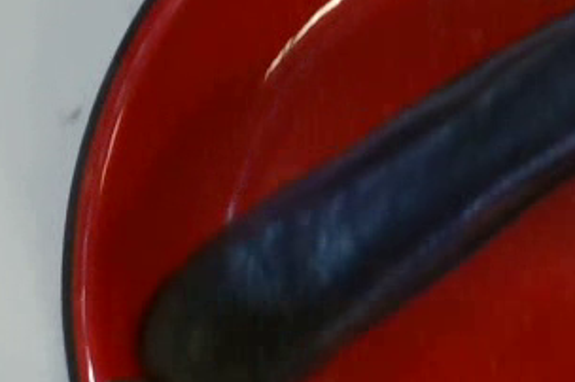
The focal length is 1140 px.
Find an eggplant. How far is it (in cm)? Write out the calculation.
Position in the image: (358, 237)
Edge pixels: (439, 89), (523, 211)
Size in the image = sqrt((523 - 439)**2 + (211 - 89)**2) = 148 px
Real size ~ 3.3 cm
Depth = focal length * real size / size in the image = 1140 * 3.3 / 148 = 25.4 cm
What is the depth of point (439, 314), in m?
0.288
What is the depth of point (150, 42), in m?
0.278
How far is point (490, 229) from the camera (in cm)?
25.8
